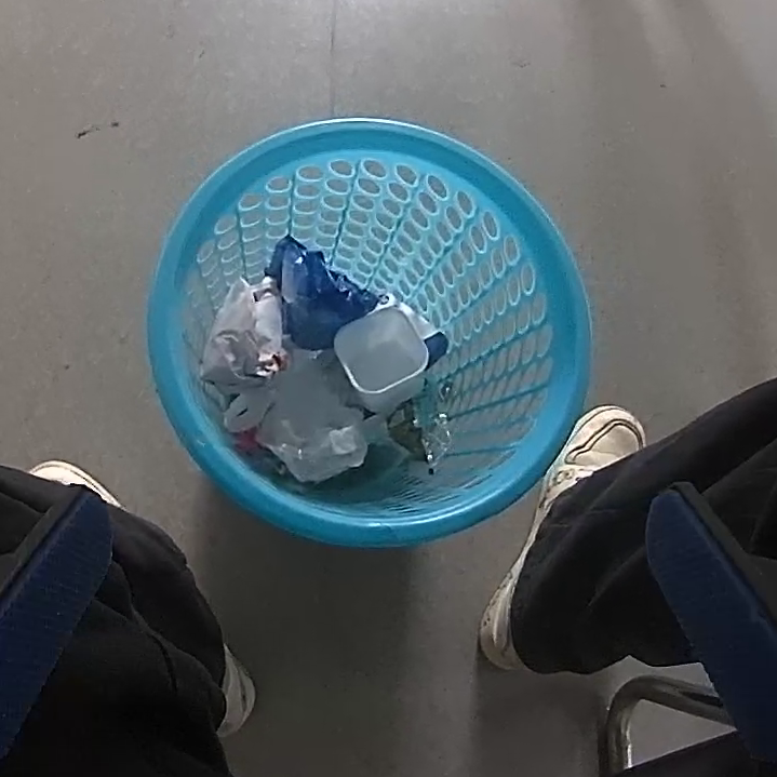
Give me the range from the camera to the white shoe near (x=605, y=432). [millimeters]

The camera is 615 millimeters from the white shoe near (x=605, y=432).

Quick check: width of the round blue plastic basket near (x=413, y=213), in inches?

Approximately 10.6 inches.

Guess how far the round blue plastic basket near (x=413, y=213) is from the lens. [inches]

I'd estimate 19.5 inches.

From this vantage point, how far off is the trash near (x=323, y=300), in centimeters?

Its depth is about 48.5 centimeters.

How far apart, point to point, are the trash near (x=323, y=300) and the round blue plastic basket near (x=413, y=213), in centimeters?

I'd say 9.4 centimeters.

